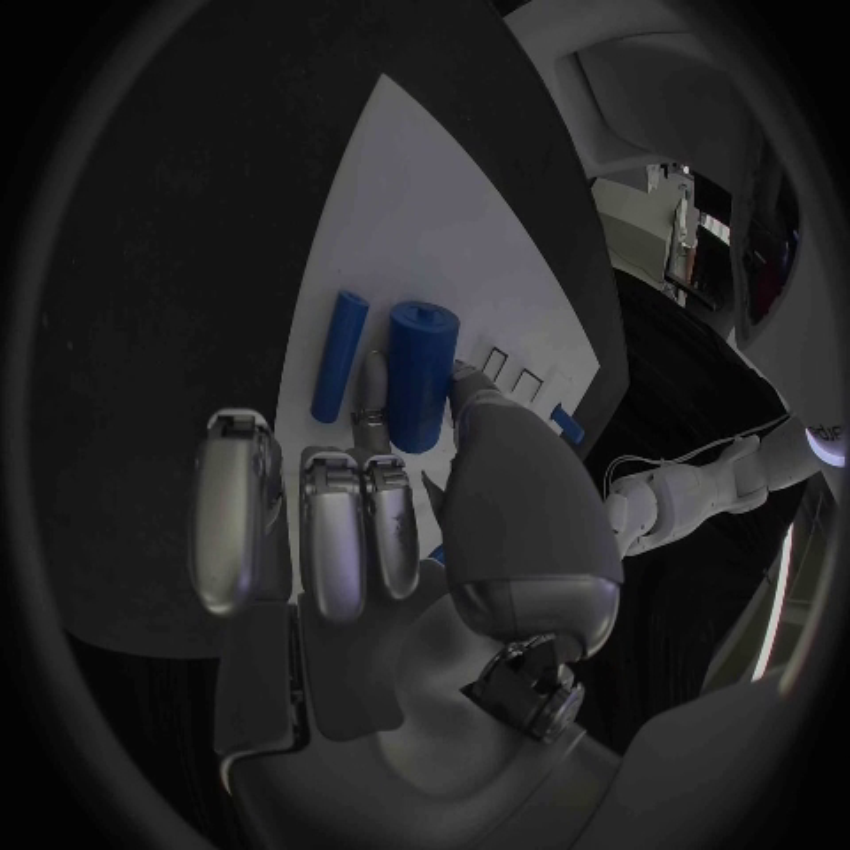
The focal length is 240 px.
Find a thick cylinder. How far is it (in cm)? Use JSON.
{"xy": [424, 337], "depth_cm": 10.5}
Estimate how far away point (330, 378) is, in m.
0.101
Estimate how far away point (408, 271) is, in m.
0.108
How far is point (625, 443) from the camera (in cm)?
100.4
